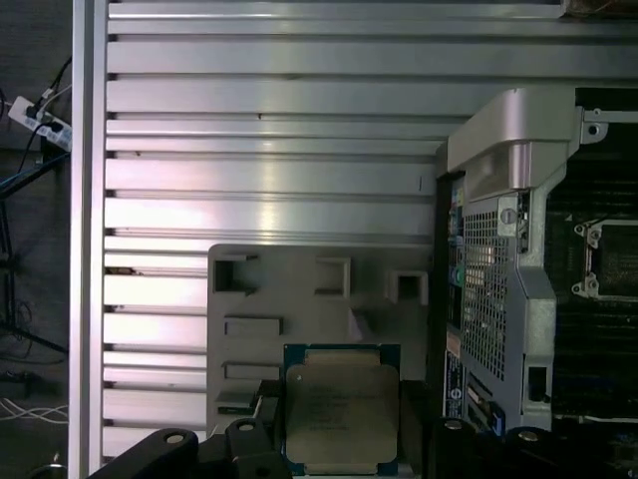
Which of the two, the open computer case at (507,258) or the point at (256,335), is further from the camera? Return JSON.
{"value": "point at (256,335)"}
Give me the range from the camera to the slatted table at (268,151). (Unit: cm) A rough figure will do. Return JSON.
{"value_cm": 40}
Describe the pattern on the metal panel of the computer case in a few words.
A grid of small holes
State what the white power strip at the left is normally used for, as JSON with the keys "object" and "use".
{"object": "power strip", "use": "supplying mains power to several plugged-in devices"}
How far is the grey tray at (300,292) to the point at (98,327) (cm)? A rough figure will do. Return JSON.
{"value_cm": 21}
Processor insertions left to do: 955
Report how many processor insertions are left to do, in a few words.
955 insertions left
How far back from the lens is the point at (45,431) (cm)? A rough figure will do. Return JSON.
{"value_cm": 127}
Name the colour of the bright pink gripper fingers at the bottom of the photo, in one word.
Black
